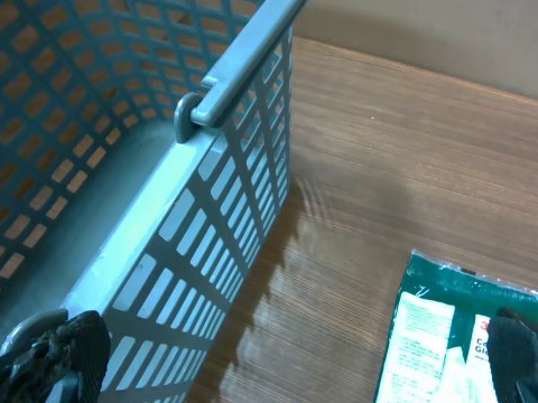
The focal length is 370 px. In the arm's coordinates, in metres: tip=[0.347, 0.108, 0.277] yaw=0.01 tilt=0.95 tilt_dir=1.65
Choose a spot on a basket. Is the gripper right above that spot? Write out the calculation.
Basket: at (114, 113)
Spot straight below the gripper: (326, 379)
Offset right in the image ≈ -0.247 m
Offset up in the image ≈ 0.289 m
Image right, in the arm's axes = (cos(yaw), sin(yaw)) = (cos(0.01), sin(0.01)) = (1.000, 0.010)
Image up, in the arm's axes = (-sin(yaw), cos(yaw)) = (-0.010, 1.000)
Move = offset right × image right + offset up × image up = -0.247 × (1.000, 0.010) + 0.289 × (-0.010, 1.000) = (-0.250, 0.287) m
Target = tip + move = (0.347, 0.108) + (-0.250, 0.287) = (0.097, 0.395) m
Distance to move = √((-0.250)² + 0.287²) = 0.381 m
Lined up (within 0.02 m)? 0.381 ≥ 0.02, so no
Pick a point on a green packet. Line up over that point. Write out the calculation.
Green packet: at (451, 298)
Spot straight below the gripper: (326, 379)
Offset right in the image ≈ 0.126 m
Offset up in the image ≈ 0.072 m
Image right, in the arm's axes = (cos(yaw), sin(yaw)) = (cos(0.01), sin(0.01)) = (1.000, 0.010)
Image up, in the arm's axes = (-sin(yaw), cos(yaw)) = (-0.010, 1.000)
Move = offset right × image right + offset up × image up = 0.126 × (1.000, 0.010) + 0.072 × (-0.010, 1.000) = (0.125, 0.073) m
Target = tip + move = (0.347, 0.108) + (0.125, 0.073) = (0.472, 0.181) m
Distance to move = √(0.125² + 0.073²) = 0.145 m
Lined up to begin with (within 0.02 m)? 0.145 ≥ 0.02, so no
